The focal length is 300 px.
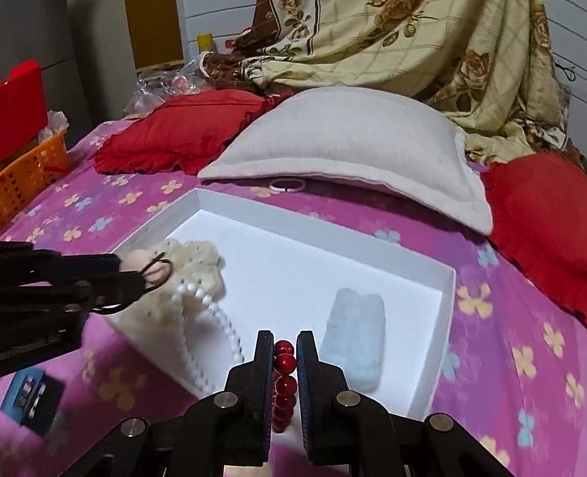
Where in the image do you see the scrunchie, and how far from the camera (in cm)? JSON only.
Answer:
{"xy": [198, 267], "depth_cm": 27.6}

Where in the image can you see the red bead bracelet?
(283, 381)

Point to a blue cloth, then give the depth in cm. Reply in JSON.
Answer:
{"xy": [356, 337], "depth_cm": 20.8}

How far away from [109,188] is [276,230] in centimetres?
35.8

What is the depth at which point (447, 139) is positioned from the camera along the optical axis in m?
0.40

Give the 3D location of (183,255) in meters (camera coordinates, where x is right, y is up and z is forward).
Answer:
(-0.111, -0.016, 0.290)

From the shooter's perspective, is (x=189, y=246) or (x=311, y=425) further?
(x=189, y=246)

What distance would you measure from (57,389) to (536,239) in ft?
1.89

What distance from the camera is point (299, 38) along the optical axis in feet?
2.70

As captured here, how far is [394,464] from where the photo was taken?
47 mm

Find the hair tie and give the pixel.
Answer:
(167,261)

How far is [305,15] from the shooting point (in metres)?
0.80

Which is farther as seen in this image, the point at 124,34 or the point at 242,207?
the point at 124,34

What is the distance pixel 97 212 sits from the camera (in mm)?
420

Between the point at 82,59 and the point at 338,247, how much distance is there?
6.218ft

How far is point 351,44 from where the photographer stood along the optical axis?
74.4 cm

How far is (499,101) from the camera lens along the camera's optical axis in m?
0.65

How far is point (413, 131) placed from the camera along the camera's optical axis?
378 millimetres

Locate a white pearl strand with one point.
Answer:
(203, 333)

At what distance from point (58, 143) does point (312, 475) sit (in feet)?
2.33

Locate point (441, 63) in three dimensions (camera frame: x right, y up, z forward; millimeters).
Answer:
(415, 497, 661)

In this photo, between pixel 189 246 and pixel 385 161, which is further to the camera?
pixel 385 161
